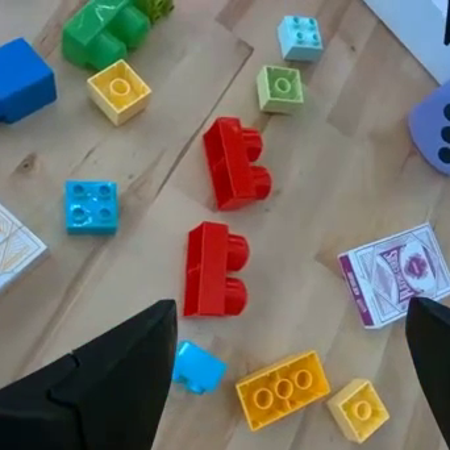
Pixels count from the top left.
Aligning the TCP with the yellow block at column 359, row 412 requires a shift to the right.
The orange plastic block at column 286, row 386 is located 8 in from the end effector's fingertips.
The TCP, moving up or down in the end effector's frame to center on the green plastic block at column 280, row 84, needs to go 2 in up.
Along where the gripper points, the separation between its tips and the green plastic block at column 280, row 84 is 11 in.
